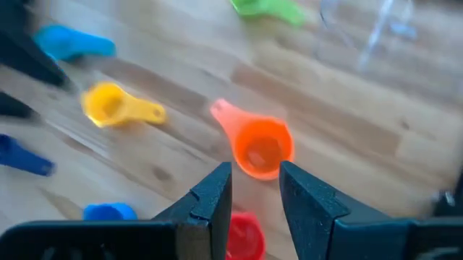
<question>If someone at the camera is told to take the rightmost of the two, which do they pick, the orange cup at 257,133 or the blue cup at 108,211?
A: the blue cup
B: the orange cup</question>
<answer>B</answer>
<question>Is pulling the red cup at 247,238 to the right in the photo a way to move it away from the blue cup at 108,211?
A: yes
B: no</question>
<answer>A</answer>
